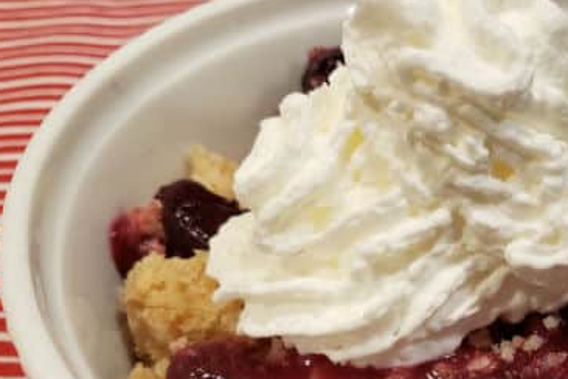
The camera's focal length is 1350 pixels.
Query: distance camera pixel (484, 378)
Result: About 7.8 in.
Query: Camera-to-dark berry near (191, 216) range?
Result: About 8.8 in.
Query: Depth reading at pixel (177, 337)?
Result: About 8.4 in.
